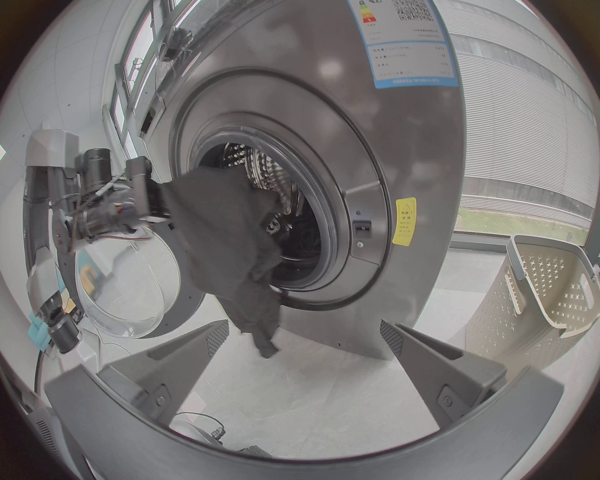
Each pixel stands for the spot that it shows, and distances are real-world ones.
Input: Checking: how far is the spot at (415, 286) from the spot at (244, 340)? Round it. Spell it out.
Output: sixty-five centimetres
Input: Please report the distance between the lens and the spot at (344, 108). Round it. Spell it out.
Output: eleven centimetres
Input: Is the spot at (312, 170) or the spot at (301, 354) the nearer one?
Output: the spot at (312, 170)
Input: Using depth, how far is the spot at (344, 108) from the spot at (342, 289)? Round it. Spell it out.
Output: twenty-five centimetres
Input: Give the depth of the spot at (380, 179) relative to the camera. Round it. Spell it out.
Output: fourteen centimetres
Input: Which is further into the scene, the spot at (342, 289) or the spot at (415, 286)?
Output: the spot at (342, 289)
Input: Depth estimate for the spot at (244, 340), please. Round it. Spell it out.
Output: fifty-eight centimetres
Input: Give an estimate of the distance between the spot at (312, 170) and the spot at (301, 354). Round it. Spell it out.
Output: fifty-six centimetres
